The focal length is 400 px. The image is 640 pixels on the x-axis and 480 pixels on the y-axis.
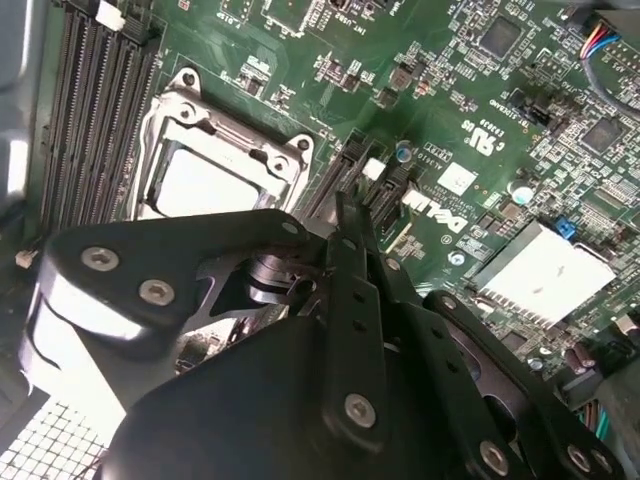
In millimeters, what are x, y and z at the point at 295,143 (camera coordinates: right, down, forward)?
(-10, -42, 177)

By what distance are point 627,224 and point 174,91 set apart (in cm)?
20.9

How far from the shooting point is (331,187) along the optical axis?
183mm

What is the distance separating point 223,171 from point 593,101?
0.155 metres

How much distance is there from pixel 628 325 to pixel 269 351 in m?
0.206

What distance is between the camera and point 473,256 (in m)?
0.196

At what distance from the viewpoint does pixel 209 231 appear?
99 millimetres

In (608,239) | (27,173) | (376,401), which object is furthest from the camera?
(27,173)

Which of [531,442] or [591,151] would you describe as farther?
[591,151]

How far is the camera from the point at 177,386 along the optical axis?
6.4cm

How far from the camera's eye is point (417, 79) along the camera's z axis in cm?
15.7

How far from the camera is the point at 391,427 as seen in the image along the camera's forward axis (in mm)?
72

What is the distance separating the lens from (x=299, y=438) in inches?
2.50

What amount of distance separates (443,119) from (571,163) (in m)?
0.058

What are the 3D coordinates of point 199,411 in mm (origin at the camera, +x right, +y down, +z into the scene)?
(-18, 27, 61)

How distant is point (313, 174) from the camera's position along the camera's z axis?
0.605ft

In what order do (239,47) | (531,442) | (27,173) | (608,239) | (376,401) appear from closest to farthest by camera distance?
(376,401) → (531,442) → (239,47) → (608,239) → (27,173)

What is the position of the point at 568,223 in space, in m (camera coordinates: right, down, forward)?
(0.110, -0.006, 0.173)

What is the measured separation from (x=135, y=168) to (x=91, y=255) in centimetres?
13.6

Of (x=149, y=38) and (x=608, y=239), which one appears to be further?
(x=608, y=239)

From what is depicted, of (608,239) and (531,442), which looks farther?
(608,239)

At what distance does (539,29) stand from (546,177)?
0.060m

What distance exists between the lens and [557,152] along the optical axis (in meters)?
0.164
